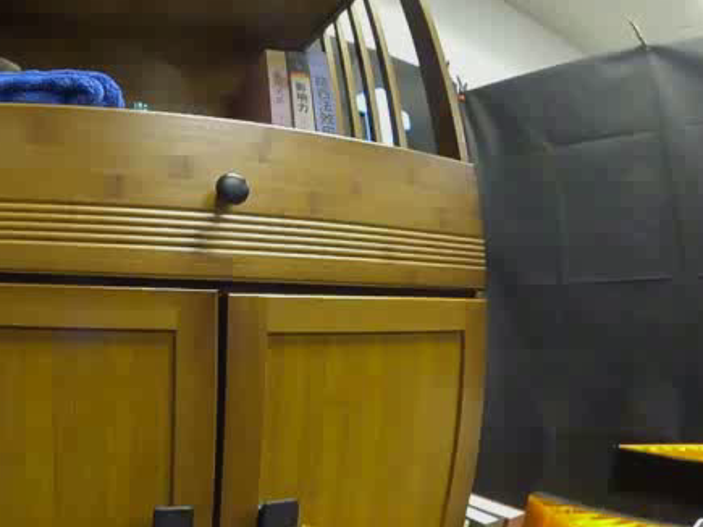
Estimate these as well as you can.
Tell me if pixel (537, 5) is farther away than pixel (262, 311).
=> yes
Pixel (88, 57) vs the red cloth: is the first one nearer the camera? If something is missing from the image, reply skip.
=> skip
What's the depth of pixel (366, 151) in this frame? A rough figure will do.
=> approx. 50 centimetres
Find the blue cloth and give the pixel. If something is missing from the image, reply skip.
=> (18, 88)
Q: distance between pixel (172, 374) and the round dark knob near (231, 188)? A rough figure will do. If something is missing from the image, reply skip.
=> approx. 17 centimetres
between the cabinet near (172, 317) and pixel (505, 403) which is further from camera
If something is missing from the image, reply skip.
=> pixel (505, 403)
